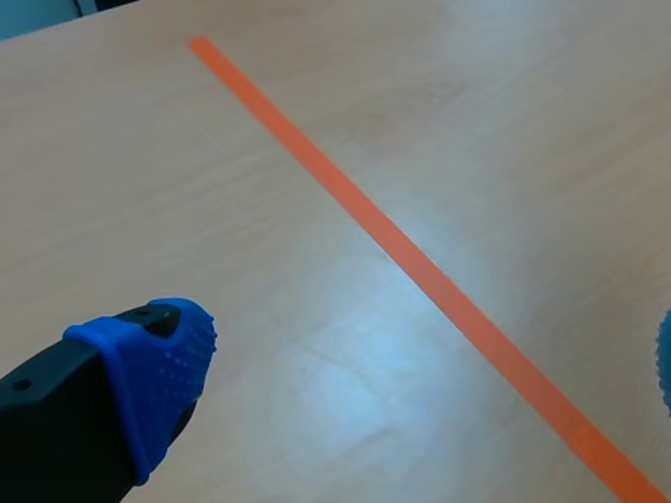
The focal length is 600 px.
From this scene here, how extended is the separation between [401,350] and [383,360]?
1.3 cm

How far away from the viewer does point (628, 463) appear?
288 mm

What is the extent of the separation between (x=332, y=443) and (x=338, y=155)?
220mm

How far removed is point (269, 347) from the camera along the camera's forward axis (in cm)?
34.7

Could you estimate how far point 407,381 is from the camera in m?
0.33

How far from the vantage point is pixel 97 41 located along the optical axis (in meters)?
0.55

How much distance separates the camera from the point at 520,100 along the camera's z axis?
477 millimetres

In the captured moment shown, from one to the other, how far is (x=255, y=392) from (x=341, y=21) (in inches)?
14.53

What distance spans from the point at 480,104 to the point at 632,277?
0.625 ft

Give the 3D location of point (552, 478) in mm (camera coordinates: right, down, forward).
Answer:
(111, 116, 286)

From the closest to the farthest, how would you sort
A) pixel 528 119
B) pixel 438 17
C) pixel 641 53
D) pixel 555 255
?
pixel 555 255 < pixel 528 119 < pixel 641 53 < pixel 438 17

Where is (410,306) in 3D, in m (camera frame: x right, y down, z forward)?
(0.046, 0.034, 0.359)

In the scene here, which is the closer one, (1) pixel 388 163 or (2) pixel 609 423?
(2) pixel 609 423

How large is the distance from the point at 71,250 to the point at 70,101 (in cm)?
16.0

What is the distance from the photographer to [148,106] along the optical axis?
0.49 metres

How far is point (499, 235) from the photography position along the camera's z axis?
39.0 cm

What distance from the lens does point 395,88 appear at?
19.42 inches

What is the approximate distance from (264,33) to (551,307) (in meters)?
0.36

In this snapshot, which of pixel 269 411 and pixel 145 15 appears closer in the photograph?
pixel 269 411

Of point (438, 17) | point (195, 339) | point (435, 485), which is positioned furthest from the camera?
point (438, 17)

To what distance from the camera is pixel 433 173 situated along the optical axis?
1.409 ft

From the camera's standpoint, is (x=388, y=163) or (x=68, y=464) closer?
(x=68, y=464)

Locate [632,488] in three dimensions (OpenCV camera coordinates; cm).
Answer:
(15.1, 12.1, 28.0)
